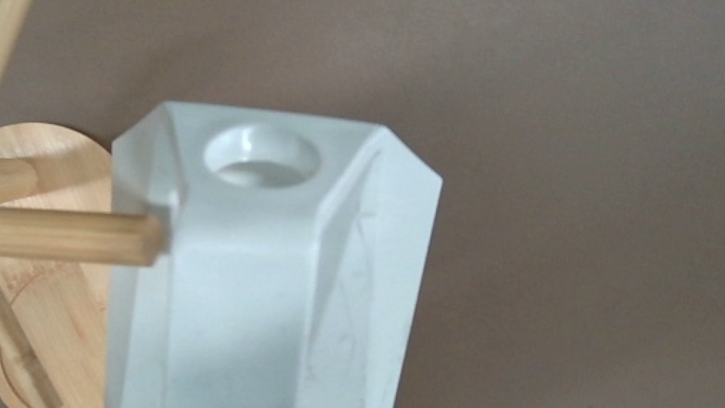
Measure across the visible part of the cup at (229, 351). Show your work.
Physical size ≈ 6.3 cm
Opposite edges: (107, 348), (403, 357)
Size in pixels = √((403 - 107)² + (357 - 348)²) = 296 px
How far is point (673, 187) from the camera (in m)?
0.465
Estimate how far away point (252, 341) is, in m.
0.094
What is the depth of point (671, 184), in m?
0.465
